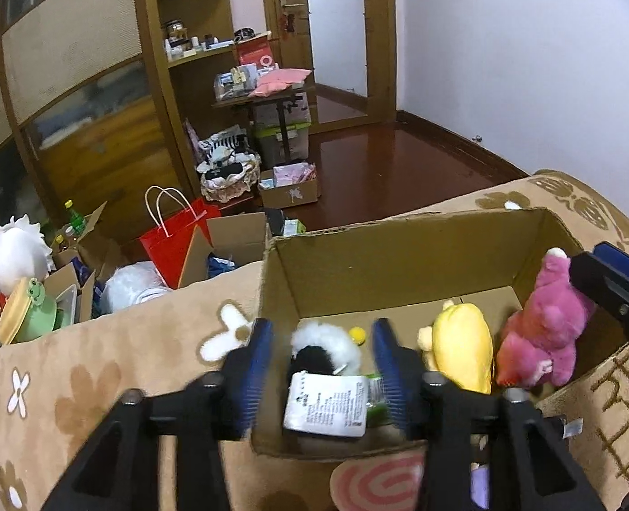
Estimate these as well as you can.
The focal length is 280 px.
Need depth of pixel <417, 128> from the camera. Measure in centimetres. A rough figure will do.
181 cm

Depth-wise, which is further back, pixel <305, 195> or pixel <386, 489>?
pixel <305, 195>

Estimate depth: pixel <323, 84>. Measure in centimetres. A rough figure will do.
163 cm

How far away does pixel <85, 294> sit from the point where this was shot in centimetres? A rough figure will do.
54 cm

distance camera pixel <207, 153>
Measure in centimetres. A rough figure will do.
107 cm

